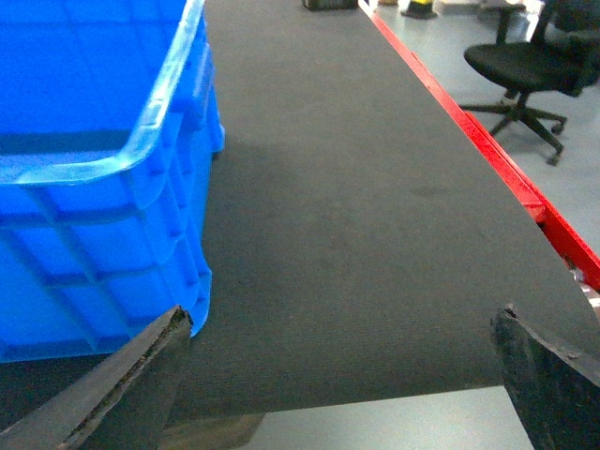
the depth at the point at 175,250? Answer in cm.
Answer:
About 24.9 centimeters.
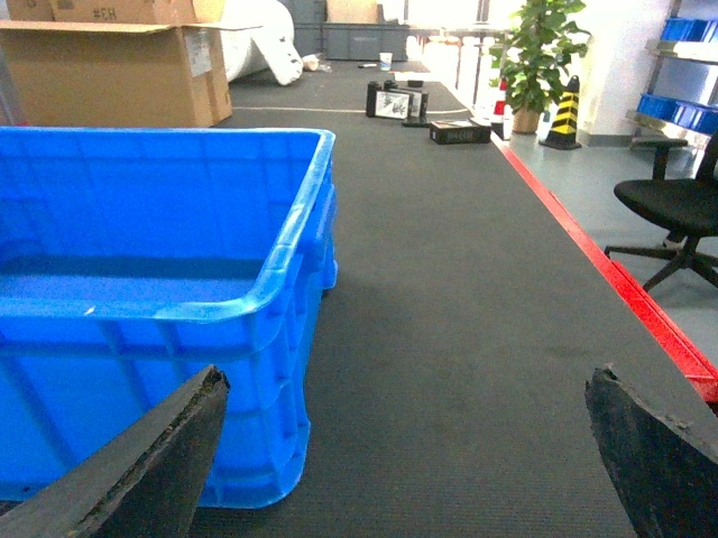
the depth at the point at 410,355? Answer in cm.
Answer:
About 43.1 centimeters.
